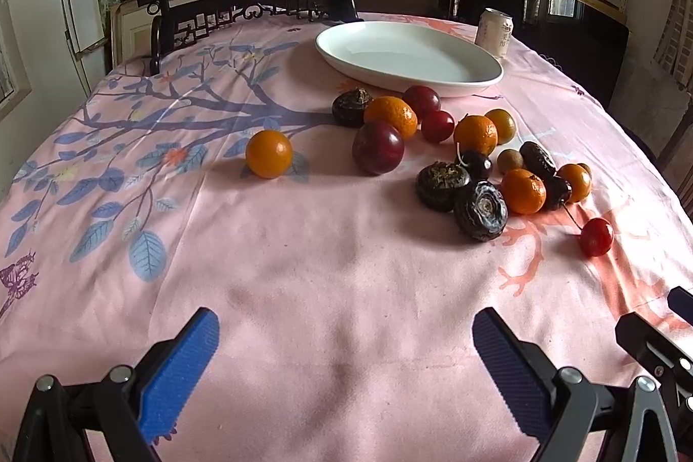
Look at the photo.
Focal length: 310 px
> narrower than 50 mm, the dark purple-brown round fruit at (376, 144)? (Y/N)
Y.
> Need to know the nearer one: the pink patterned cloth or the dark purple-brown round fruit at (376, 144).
pink patterned cloth
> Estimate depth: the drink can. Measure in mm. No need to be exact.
443
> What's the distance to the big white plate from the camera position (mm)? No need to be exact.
406
